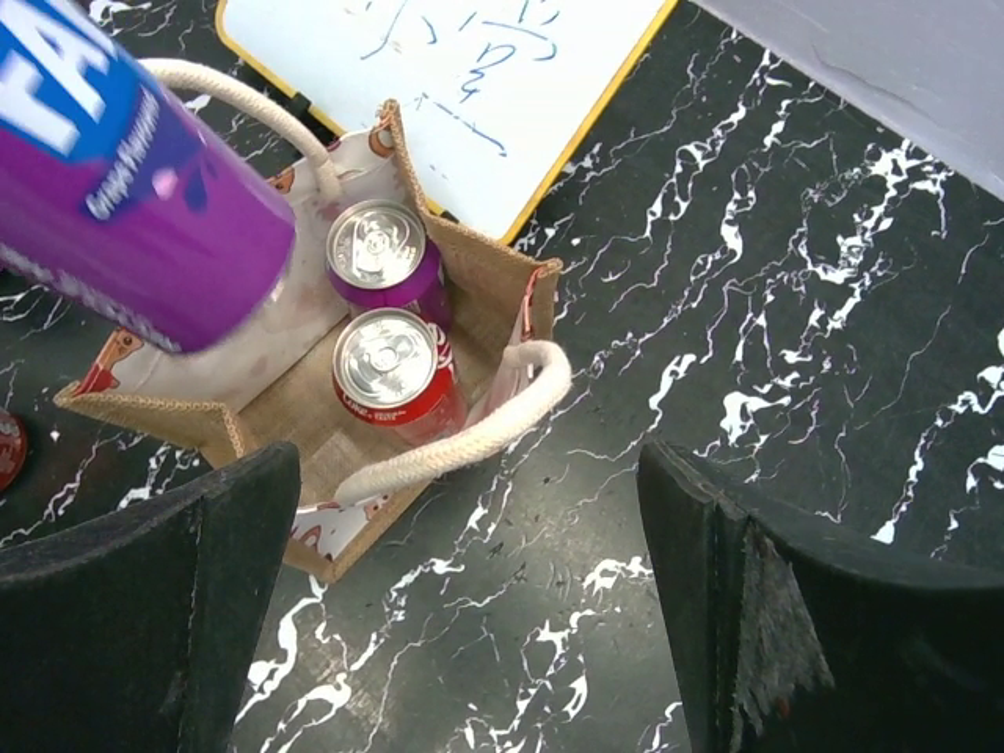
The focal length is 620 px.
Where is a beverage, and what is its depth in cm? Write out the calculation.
Pixel: (134, 212)
Opposite edges: (22, 273), (179, 104)
Size in pixels = √((179 - 22)² + (273 - 104)²) = 231 px
True size ≈ 5.9 cm
Depth = focal length · true size / size in pixels = 620 · 5.9 / 231 = 15.8 cm
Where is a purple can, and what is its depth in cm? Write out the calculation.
Pixel: (385, 265)
Opposite edges: (329, 252), (440, 269)
Size in pixels = √((440 - 329)² + (269 - 252)²) = 112 px
True size ≈ 6.1 cm
Depth = focal length · true size / size in pixels = 620 · 6.1 / 112 = 33.8 cm
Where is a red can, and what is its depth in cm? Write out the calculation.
Pixel: (392, 364)
Opposite edges: (336, 393), (453, 362)
Size in pixels = √((453 - 336)² + (393 - 362)²) = 121 px
True size ≈ 6.3 cm
Depth = focal length · true size / size in pixels = 620 · 6.3 / 121 = 32.3 cm
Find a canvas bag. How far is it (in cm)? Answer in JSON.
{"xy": [364, 477], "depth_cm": 19.7}
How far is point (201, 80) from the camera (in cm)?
23.0
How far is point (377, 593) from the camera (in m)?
0.40
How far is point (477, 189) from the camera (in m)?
0.43
